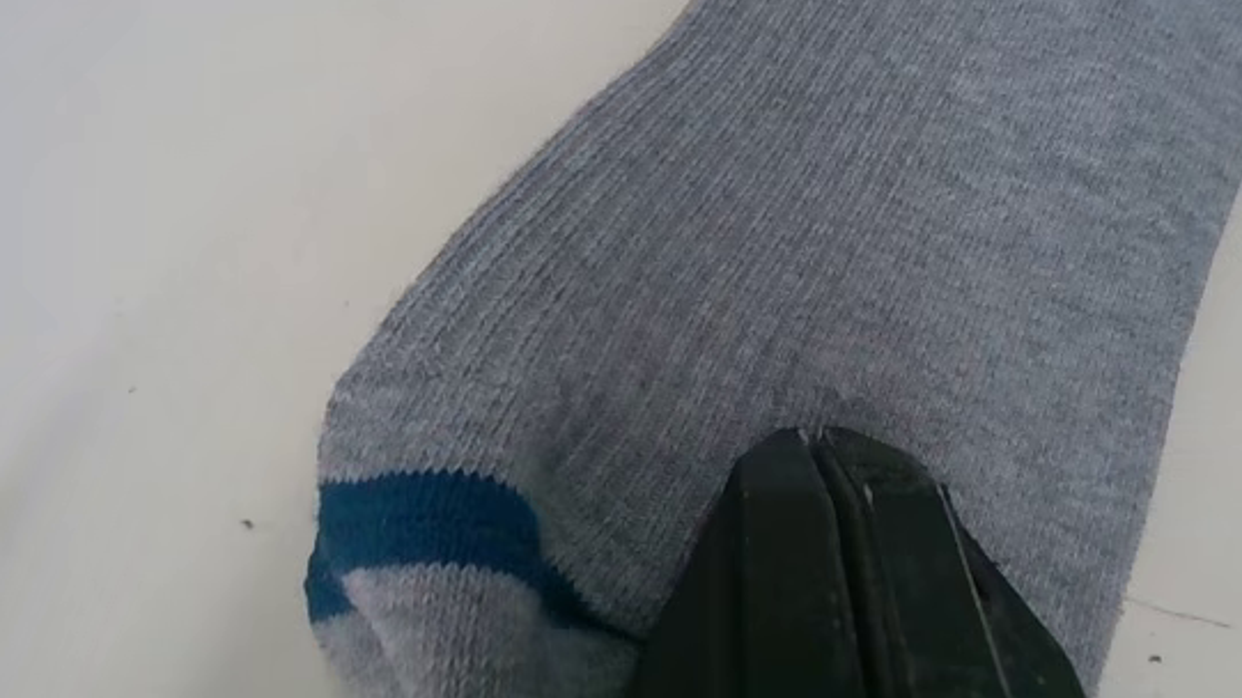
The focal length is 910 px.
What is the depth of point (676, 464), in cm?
9.0
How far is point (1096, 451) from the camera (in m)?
0.10
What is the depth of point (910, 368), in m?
0.10
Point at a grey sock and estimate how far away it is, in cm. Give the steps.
Location: (905, 194)
Opposite edges: (486, 205), (1157, 456)
Span in the image = √((1157 − 486)² + (456 − 205)²) = 716 px
Actual span ≈ 7.7 cm
Depth = focal length × actual span / span in the image = 910 × 7.7 / 716 = 9.8 cm
